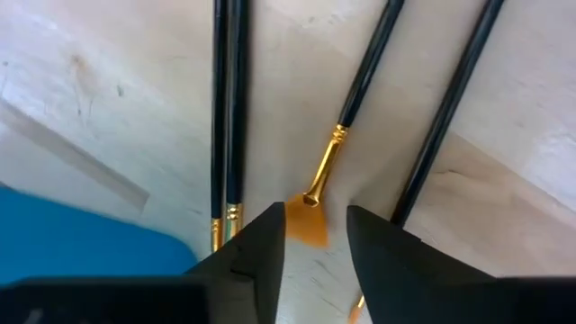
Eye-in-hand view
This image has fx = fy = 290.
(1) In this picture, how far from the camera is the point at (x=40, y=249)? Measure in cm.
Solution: 10.4
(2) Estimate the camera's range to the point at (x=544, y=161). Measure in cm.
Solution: 8.8
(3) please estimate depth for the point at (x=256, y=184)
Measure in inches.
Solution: 4.3
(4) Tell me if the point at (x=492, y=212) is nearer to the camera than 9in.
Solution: yes
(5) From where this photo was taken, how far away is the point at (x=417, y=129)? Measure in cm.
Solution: 9.2
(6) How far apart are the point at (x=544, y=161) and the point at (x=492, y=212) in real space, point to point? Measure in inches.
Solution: 0.8
